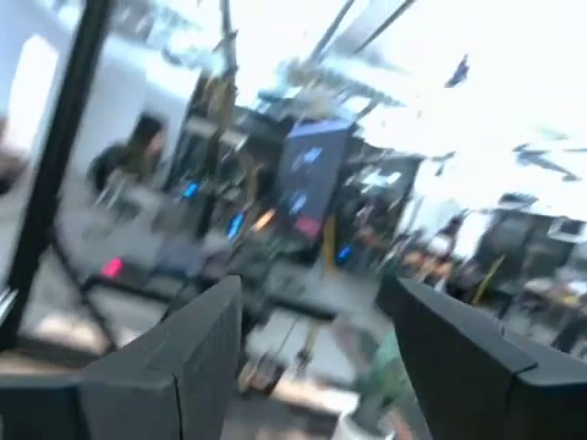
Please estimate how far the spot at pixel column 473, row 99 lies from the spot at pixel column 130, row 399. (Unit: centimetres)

469.6 cm

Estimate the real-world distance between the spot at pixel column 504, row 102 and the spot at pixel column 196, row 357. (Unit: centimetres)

473.0 cm

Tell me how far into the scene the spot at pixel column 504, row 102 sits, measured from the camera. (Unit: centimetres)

408.3 cm

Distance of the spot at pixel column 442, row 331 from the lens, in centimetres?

7.9 cm

